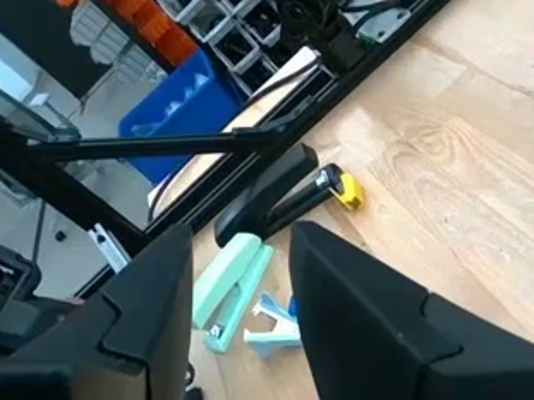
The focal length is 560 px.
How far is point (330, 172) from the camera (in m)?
0.581
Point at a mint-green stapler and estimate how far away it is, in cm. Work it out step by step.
Location: (227, 284)
Opposite edges: (204, 330), (250, 234)
Span in the image = √((250 − 204)² + (330 − 234)²) = 106 px
Physical span ≈ 10.7 cm
Depth = focal length × physical span / span in the image = 560 × 10.7 / 106 = 56.5 cm
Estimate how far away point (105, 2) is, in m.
2.649
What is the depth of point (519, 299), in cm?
37.4
